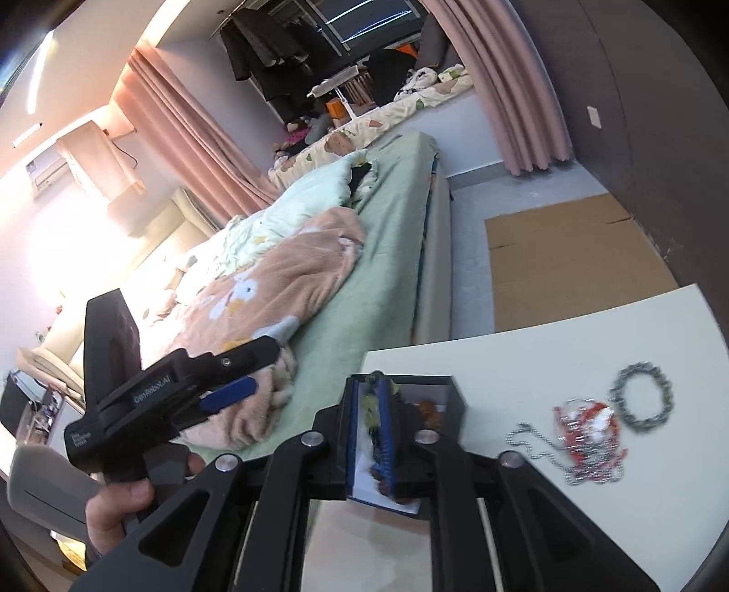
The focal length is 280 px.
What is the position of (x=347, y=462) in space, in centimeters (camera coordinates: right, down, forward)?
(-0.5, 4.2, 7.1)

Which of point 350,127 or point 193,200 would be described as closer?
point 350,127

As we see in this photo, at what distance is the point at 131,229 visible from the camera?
5.262ft

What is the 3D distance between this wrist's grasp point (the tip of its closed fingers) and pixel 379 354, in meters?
0.231

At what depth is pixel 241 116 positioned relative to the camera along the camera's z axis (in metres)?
1.744

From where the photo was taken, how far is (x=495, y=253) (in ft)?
3.393

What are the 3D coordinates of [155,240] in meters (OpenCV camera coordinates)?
(-1.736, -0.593, 1.786)

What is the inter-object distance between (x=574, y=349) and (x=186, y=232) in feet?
8.708

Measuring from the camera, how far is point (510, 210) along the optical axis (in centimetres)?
116.4

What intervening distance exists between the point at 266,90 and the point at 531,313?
2.148m

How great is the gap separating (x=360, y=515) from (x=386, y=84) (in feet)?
6.679

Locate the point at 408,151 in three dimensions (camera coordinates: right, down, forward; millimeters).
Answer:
(184, -678, 1036)

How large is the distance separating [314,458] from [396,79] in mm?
2068

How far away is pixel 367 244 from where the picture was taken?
0.613 metres

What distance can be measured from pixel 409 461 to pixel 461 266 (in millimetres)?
1112

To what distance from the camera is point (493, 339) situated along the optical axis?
283 millimetres

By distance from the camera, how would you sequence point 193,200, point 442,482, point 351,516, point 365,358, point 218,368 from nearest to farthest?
1. point 442,482
2. point 218,368
3. point 351,516
4. point 365,358
5. point 193,200

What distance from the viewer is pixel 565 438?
0.172 metres

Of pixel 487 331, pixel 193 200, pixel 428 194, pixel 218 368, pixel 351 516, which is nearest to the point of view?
pixel 218 368

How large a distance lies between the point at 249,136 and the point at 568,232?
2263 millimetres

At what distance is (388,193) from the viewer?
783 mm

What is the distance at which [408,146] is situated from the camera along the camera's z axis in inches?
42.93

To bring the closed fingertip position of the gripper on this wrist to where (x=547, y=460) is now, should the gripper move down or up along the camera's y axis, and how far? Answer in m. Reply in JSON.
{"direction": "down", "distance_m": 0.086}

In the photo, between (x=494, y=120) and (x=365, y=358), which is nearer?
(x=365, y=358)

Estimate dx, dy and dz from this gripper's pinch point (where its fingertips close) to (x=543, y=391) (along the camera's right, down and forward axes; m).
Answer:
(0.164, 0.037, 0.083)

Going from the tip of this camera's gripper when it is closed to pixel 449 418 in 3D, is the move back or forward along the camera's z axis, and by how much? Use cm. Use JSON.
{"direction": "forward", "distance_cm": 7.4}
